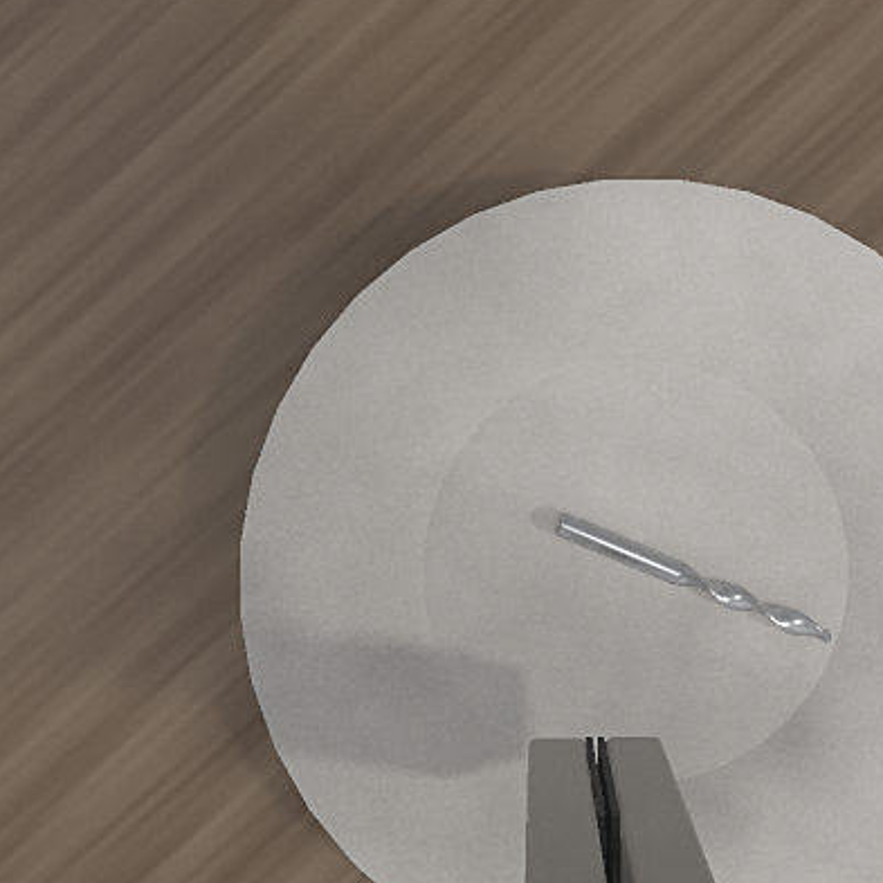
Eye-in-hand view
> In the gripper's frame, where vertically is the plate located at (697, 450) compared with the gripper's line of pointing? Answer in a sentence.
In end-effector coordinates, the vertical delta from the gripper's pointing axis to the plate is 62 mm up.
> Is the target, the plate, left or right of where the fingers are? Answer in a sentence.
Aligning the TCP with the plate requires a shift to the right.
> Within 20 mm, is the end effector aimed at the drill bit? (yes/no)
No.
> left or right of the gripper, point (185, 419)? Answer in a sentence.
Relative to my fingers, point (185, 419) is on my left.
